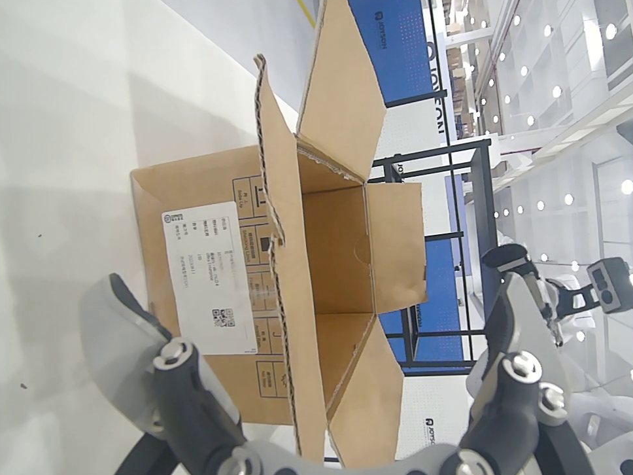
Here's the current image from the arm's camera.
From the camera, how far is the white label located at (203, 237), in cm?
Approx. 26.3cm

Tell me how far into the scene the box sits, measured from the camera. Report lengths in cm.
Approx. 12.4cm

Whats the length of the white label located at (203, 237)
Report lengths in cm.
Approx. 12.8cm

